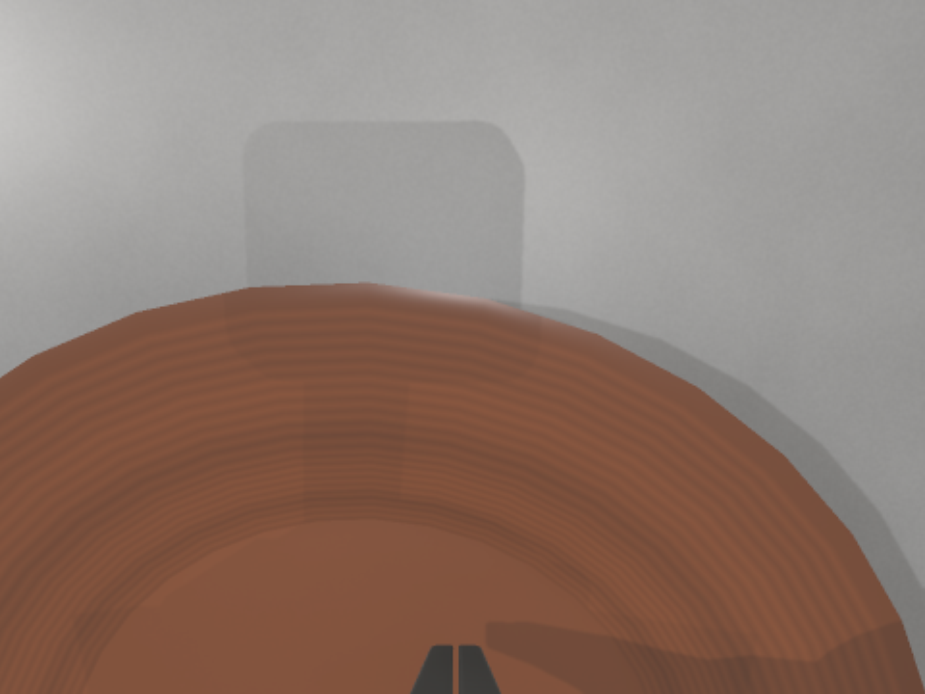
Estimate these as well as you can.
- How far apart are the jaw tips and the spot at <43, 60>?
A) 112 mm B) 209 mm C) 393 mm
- A) 112 mm
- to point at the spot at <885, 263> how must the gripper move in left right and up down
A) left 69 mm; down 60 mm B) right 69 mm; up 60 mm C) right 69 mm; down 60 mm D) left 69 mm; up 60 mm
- B) right 69 mm; up 60 mm
